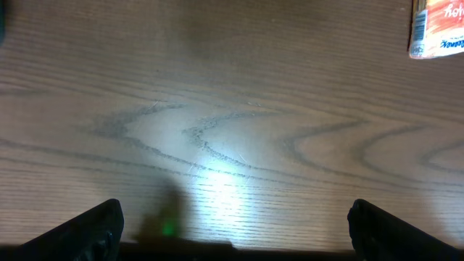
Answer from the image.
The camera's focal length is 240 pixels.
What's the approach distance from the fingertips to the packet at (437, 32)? 7.5 inches in the pointing direction.
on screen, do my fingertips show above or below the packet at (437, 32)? In the shot, the fingertips are below the packet at (437, 32).
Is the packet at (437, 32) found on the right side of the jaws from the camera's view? Yes
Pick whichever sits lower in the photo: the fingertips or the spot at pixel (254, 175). The fingertips are lower in the photo.
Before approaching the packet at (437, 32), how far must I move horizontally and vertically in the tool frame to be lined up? Go 8.3 inches to the right and 2.3 inches up.
